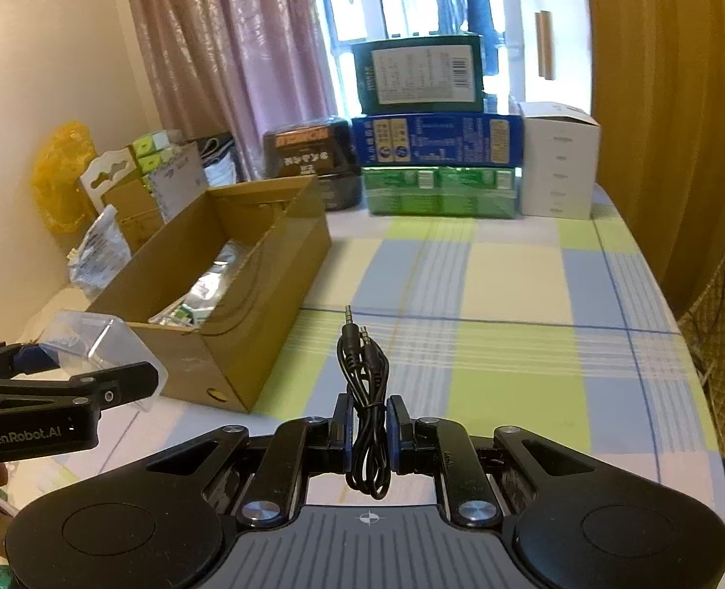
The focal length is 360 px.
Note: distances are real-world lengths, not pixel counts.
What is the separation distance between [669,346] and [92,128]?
2242 mm

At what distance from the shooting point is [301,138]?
24.20 inches

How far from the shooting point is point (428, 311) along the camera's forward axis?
46.1cm

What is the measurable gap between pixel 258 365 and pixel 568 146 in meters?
0.560

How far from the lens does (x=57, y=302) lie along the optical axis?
49.21 inches

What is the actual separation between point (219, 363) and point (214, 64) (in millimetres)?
1686

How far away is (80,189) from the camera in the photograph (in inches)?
45.15

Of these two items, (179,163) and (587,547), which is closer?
(587,547)

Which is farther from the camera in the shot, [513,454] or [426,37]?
[426,37]

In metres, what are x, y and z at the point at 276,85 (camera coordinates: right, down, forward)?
(-0.402, -0.981, 1.501)

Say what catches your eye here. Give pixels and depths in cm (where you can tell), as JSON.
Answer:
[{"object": "checked tablecloth", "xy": [508, 290], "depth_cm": 46.5}, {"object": "bundled black audio cable", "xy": [364, 394]}, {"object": "cardboard box", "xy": [251, 290], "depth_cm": 37.9}]

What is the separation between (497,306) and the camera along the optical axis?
1.464 feet

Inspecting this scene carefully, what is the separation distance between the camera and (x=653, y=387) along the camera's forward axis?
0.305m

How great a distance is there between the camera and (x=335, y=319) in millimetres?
478

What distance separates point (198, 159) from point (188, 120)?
22.71 inches

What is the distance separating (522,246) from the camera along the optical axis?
21.11 inches

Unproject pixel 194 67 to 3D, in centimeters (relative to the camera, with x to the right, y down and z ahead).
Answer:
(-85.7, -117.4, 148.8)

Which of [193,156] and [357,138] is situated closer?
[357,138]
